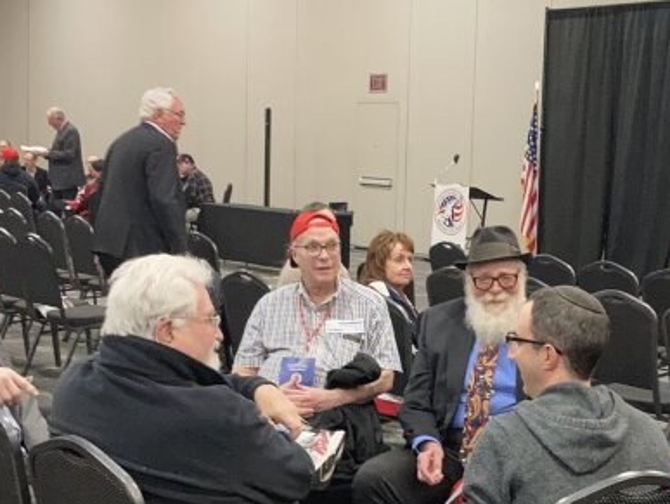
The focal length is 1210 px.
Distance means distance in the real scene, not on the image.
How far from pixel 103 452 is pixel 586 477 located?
2.92ft

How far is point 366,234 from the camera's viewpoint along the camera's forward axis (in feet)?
47.0

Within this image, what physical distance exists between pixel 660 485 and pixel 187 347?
987mm

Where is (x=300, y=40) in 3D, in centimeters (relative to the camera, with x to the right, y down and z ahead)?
(-41, -260, 1514)

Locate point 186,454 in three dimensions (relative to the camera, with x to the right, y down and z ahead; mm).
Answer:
(-275, 377, 2274)

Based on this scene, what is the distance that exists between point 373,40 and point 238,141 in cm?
284

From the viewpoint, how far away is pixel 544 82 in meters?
11.6

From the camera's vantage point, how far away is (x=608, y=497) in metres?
2.02

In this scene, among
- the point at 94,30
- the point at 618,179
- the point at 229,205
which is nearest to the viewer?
the point at 618,179

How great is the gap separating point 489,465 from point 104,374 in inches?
30.1

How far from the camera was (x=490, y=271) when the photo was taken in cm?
360

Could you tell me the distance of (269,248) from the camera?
501 inches

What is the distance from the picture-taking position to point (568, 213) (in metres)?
11.5

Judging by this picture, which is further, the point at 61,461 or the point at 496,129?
the point at 496,129

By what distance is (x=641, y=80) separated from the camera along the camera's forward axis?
35.2ft

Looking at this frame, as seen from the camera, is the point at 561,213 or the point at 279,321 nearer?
the point at 279,321

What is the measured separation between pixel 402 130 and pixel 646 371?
940 centimetres

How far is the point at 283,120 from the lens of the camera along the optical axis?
1548 cm

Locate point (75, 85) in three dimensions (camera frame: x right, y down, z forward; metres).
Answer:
(-3.98, -2.56, 19.29)

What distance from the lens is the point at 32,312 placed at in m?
7.02

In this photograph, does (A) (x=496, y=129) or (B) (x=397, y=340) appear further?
(A) (x=496, y=129)

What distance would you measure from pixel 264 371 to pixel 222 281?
56.9 inches

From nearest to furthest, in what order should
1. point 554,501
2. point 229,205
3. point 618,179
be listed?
point 554,501 → point 618,179 → point 229,205
